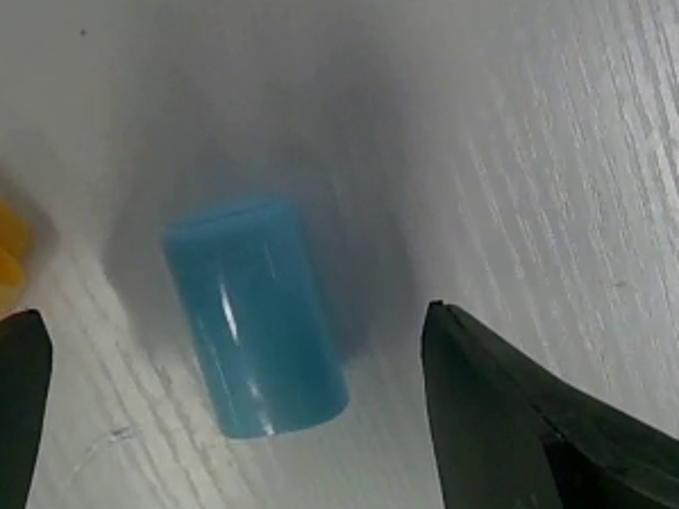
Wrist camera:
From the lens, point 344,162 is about 157mm away.
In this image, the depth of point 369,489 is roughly 175mm.
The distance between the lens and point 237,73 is 154mm.
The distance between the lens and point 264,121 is 156mm.
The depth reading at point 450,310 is 143mm.
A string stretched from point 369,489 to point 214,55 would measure 87mm.
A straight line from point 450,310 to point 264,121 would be 46mm long.
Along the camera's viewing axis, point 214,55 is 153mm out.
